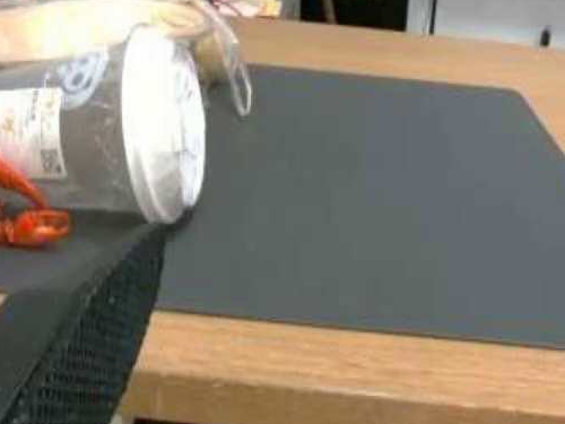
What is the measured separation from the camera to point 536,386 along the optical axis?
0.219 meters

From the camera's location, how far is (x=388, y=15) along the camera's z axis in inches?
105.84

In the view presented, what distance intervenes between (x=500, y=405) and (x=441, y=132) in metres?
0.275

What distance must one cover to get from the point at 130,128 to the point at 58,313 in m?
0.210

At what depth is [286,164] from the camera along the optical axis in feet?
1.302

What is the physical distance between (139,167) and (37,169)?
0.058 meters

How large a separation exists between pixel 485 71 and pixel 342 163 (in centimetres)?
31.5

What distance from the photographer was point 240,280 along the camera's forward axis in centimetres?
28.2

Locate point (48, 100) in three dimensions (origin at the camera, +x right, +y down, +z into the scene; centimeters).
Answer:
(-12.1, -4.4, 30.1)

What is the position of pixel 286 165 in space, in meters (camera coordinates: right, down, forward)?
(0.005, -0.025, 0.397)

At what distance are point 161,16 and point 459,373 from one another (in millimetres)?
366

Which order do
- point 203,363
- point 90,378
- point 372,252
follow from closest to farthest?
1. point 90,378
2. point 203,363
3. point 372,252

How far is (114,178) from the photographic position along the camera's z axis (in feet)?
0.977

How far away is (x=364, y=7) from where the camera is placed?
106.36 inches

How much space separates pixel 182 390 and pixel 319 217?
13.2 cm

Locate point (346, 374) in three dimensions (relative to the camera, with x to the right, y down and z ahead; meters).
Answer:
(0.028, 0.052, 0.228)

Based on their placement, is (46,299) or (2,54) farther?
(2,54)

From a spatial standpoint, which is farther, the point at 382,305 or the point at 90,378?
the point at 382,305

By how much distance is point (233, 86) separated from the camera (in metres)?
0.488

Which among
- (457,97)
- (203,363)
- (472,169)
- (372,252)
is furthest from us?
(457,97)

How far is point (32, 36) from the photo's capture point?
0.442 metres

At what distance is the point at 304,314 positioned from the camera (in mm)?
259
